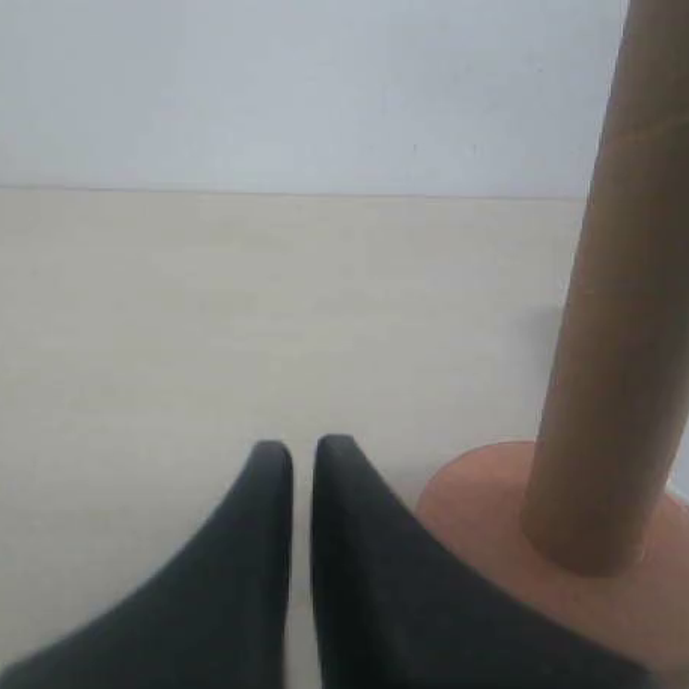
Counting only the direction the gripper points, the tube at (646, 288) is ahead of the jaw tips by 4.8in.
Seen from the wrist camera, the tube at (646, 288) is offset from the fingertips by 4.2in right.
